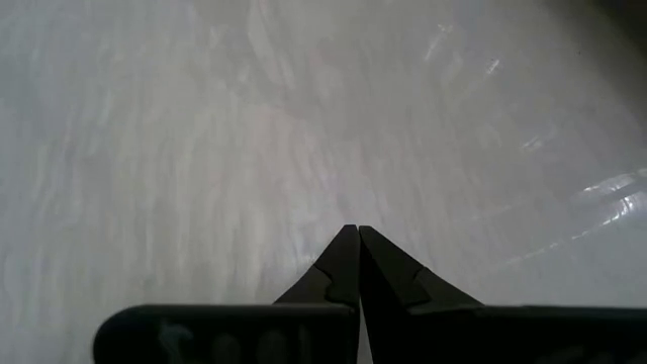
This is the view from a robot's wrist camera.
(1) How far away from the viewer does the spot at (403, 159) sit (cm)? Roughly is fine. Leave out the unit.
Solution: 13
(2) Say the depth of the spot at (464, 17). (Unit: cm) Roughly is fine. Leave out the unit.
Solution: 18
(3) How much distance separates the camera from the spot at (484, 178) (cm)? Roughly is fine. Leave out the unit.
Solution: 14
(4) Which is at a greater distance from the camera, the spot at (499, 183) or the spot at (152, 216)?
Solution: spot at (499, 183)
